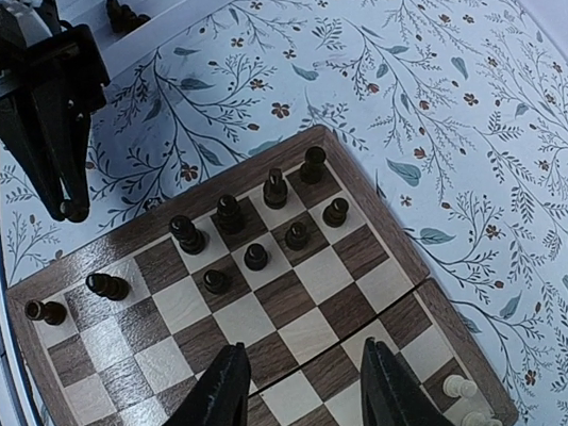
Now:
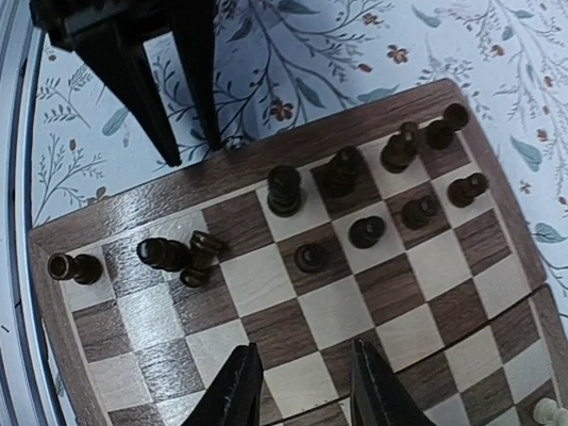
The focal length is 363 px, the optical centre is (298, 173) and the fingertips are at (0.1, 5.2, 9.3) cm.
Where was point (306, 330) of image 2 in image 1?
[223, 338]
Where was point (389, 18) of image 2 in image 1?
[273, 80]
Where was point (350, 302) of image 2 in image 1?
[254, 313]
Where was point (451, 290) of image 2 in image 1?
[337, 293]
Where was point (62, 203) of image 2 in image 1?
[29, 267]
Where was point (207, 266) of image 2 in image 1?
[142, 298]
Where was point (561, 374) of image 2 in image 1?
[463, 352]
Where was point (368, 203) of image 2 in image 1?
[258, 235]
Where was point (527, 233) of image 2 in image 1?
[405, 239]
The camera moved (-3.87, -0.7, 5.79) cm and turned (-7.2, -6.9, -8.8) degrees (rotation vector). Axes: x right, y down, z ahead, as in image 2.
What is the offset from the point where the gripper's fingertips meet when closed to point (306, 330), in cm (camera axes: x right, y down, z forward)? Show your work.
Same point in image 1: (223, 338)
Lens distortion: too large to triangulate
Depth by eye ≈ 16.8 cm
Right of the camera ≈ 0.4 cm
Down from the camera ≈ 7.8 cm
From the fingertips = (right, down, depth) - fingertips = (0.4, 7.8, 16.8) - (0.1, 5.2, 9.3) = (0.3, 2.6, 7.5) cm
Between the fingers? no
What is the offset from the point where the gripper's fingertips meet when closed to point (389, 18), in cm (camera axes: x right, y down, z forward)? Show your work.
Same point in image 1: (273, 80)
Lens distortion: too large to triangulate
Depth by eye ≈ 25.7 cm
Right of the camera ≈ 7.0 cm
Down from the camera ≈ -11.9 cm
From the fingertips = (right, down, depth) - fingertips = (7.0, -11.9, 25.7) - (0.1, 5.2, 9.3) = (6.9, -17.1, 16.4) cm
Between the fingers? no
